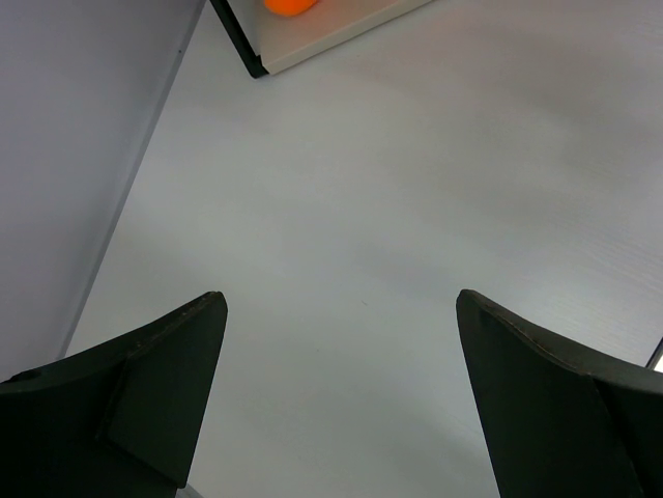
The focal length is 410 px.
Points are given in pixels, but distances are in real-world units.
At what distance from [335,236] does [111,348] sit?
0.417 m

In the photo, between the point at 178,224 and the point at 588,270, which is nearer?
the point at 588,270

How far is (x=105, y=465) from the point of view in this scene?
0.250 ft

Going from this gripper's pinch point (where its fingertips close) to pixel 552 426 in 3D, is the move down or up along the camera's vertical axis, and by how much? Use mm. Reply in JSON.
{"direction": "down", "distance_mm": 17}

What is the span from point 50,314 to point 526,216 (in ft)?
2.354

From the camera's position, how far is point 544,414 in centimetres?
8.5

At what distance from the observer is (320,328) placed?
504 millimetres

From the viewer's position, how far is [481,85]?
45.1 centimetres

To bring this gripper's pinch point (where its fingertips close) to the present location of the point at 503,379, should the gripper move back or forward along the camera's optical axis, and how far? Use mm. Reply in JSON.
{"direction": "back", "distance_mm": 43}

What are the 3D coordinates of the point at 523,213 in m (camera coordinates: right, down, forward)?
(0.198, -0.039, 0.426)

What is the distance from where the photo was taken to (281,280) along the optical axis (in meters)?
0.529

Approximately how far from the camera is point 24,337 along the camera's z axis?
629 millimetres

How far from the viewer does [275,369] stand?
524 millimetres

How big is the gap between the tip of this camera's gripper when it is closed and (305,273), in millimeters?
371

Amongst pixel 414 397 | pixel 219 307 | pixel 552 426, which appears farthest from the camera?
pixel 414 397

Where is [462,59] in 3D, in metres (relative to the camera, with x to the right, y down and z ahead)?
(0.144, -0.217, 0.460)

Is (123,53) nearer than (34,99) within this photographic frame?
No

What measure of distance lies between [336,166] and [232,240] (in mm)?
178

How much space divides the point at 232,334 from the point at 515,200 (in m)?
0.392

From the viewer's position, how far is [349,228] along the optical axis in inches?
19.62

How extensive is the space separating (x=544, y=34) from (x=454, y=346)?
0.349m

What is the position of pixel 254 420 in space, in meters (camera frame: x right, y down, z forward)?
(-0.109, 0.225, 0.531)

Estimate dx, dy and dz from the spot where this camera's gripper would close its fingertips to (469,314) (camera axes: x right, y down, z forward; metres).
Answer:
(0.043, 0.003, -0.014)

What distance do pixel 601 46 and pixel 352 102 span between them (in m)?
0.270

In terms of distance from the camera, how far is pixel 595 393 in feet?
0.222

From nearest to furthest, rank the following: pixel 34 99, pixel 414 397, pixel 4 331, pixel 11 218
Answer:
pixel 414 397 → pixel 34 99 → pixel 11 218 → pixel 4 331

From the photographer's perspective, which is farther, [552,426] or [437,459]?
[437,459]
